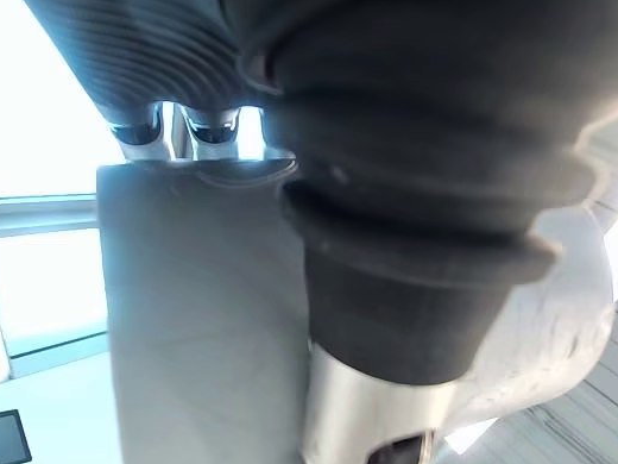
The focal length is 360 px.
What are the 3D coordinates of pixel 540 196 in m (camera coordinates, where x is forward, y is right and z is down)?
(0.066, 0.042, -0.006)

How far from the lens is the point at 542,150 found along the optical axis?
62 mm

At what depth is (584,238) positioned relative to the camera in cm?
10.8

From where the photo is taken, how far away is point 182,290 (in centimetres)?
8.2

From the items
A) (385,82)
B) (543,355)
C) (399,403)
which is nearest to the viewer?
(385,82)

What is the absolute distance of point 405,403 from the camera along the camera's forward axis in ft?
0.25

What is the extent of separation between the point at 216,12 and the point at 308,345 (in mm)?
70

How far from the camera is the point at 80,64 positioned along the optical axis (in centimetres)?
8.5

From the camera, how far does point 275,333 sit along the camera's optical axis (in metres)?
0.08

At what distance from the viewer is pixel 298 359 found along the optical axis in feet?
0.28

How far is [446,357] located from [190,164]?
0.260 ft

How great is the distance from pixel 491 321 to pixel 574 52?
0.05 m

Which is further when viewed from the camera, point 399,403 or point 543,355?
point 543,355

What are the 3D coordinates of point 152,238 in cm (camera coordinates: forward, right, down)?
(8.6, -3.7, 0.2)

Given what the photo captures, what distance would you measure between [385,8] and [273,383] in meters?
0.08

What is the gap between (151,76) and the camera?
0.08 meters

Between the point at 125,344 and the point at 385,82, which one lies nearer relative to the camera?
the point at 385,82

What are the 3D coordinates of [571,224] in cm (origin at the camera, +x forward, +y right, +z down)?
(10.6, 7.6, -0.2)

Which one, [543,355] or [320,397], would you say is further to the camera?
[543,355]

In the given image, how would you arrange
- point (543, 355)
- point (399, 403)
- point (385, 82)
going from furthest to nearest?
point (543, 355) → point (399, 403) → point (385, 82)

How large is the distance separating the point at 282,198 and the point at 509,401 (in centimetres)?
9.3

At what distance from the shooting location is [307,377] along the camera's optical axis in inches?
3.43

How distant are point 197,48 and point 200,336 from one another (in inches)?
2.42
